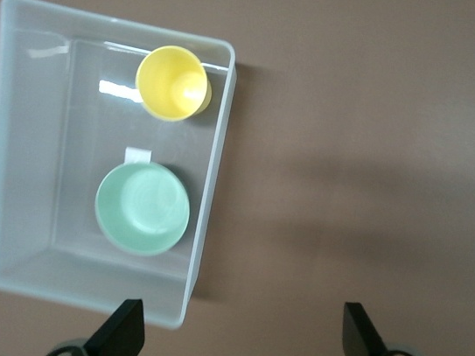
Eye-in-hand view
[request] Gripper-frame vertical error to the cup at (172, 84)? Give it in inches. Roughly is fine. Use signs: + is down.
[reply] -7
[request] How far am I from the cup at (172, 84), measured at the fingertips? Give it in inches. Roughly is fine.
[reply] 14
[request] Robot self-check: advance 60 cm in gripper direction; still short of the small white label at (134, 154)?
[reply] No
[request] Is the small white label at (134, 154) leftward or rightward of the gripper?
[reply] left
